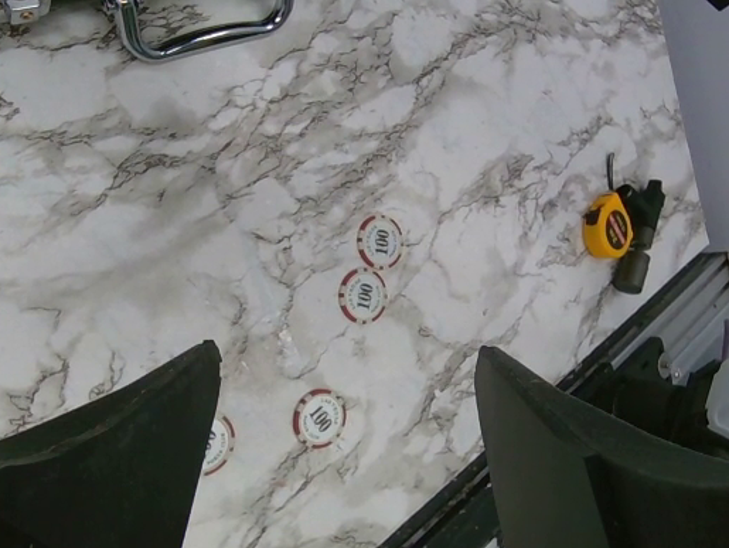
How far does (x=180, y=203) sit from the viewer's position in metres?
0.328

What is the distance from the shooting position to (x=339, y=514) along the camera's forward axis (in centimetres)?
38.5

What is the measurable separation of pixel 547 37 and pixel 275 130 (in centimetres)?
31.2

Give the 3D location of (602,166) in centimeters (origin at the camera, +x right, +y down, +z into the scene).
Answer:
(24.9, -11.2, 57.8)

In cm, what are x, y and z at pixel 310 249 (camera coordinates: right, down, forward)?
(-3.6, -1.6, 37.7)

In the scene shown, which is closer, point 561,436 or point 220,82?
point 561,436

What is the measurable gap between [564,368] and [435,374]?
0.168 m

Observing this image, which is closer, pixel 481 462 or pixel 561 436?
pixel 561 436

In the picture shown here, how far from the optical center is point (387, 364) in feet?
1.353

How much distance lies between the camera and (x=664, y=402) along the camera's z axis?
0.515 m

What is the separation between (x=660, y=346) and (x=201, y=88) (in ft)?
1.823

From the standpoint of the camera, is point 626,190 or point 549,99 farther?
point 626,190

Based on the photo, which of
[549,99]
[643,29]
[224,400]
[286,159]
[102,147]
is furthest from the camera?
[643,29]

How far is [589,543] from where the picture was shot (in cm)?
7.4

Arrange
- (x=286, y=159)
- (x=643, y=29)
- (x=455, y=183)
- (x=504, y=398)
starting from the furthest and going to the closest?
(x=643, y=29)
(x=455, y=183)
(x=286, y=159)
(x=504, y=398)

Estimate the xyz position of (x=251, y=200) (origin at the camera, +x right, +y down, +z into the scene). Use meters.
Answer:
(-0.072, -0.046, 0.354)

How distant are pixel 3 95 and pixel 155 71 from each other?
3.09 inches

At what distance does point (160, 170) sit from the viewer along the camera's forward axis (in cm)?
32.2

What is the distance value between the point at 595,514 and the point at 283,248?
0.310 meters

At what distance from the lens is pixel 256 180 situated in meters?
0.357

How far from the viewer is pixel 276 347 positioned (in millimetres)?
361

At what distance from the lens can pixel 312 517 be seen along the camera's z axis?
14.68 inches

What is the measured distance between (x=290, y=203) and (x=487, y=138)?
202 mm
